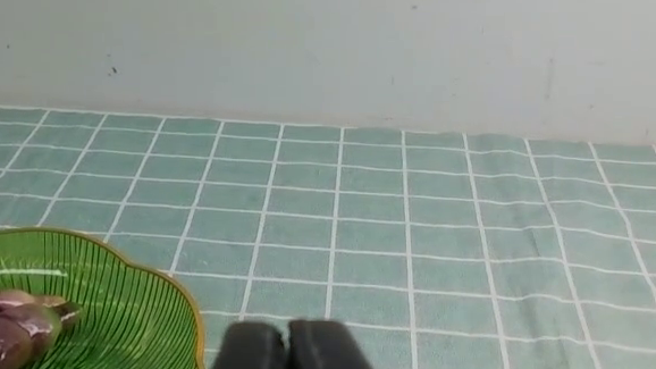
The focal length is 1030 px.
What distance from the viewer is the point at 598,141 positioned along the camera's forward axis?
826 millimetres

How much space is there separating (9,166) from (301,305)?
0.269m

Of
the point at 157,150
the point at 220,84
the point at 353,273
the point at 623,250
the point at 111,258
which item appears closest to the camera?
the point at 111,258

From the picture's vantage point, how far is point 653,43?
0.786 meters

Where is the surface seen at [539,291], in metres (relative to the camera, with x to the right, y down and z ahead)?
(0.125, 0.063, 0.626)

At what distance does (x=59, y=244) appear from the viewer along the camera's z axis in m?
0.566

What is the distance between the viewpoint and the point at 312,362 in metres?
0.104

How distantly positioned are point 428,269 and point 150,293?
0.186m

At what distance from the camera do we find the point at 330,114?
2.722 ft

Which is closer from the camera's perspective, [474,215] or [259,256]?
[259,256]

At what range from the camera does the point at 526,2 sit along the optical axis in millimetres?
774

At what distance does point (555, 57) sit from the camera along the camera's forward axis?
0.795 m

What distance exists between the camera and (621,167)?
78.3 centimetres

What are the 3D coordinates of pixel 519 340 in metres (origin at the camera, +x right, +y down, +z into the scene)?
(0.104, 0.085, 0.579)

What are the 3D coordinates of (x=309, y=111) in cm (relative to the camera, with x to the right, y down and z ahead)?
(-1.5, -5.9, 83.0)

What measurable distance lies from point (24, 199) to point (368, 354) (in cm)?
27.7

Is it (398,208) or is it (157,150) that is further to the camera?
(157,150)

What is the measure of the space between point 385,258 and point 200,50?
26.0 cm

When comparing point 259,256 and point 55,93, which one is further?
point 55,93

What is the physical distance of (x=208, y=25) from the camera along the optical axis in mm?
800

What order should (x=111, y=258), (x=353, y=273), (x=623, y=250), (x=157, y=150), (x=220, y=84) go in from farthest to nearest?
(x=220, y=84) → (x=157, y=150) → (x=623, y=250) → (x=353, y=273) → (x=111, y=258)

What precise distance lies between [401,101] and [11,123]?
31.1 centimetres

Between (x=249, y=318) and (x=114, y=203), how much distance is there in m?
0.162
